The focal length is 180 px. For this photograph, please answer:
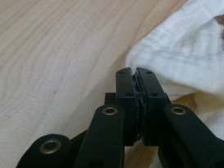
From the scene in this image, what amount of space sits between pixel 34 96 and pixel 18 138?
1.00 inches

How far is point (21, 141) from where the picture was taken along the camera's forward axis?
10.4 centimetres

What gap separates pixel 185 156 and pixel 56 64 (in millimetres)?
98

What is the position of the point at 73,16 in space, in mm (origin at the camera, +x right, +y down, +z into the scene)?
(-29, -51, 138)

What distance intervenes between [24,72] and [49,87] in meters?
0.019

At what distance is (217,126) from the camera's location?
9.5 cm

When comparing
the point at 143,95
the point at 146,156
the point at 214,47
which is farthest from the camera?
the point at 214,47

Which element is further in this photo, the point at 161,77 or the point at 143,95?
the point at 161,77

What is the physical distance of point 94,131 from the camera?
63 mm

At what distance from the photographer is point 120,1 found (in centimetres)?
14.8

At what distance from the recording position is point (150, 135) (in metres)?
0.081

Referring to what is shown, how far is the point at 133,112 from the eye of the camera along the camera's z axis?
0.263ft

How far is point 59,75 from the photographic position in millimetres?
120

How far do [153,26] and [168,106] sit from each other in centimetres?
8.7

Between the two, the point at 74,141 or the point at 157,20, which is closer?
the point at 74,141

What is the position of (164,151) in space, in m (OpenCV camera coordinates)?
(0.022, 0.028, 0.074)

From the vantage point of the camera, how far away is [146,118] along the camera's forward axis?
0.262 ft
